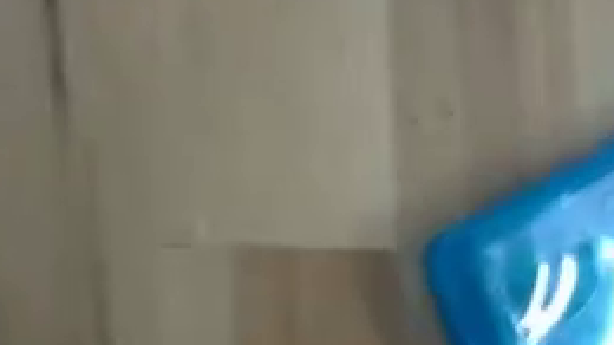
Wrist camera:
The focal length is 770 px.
[INFO] the point at <5, 98> camera range: 0.110 m
[INFO] the point at <390, 296> depth (from camera): 0.136 m
[INFO] farther item, the point at <539, 235> vs the point at <60, 249>: The point at <539, 235>
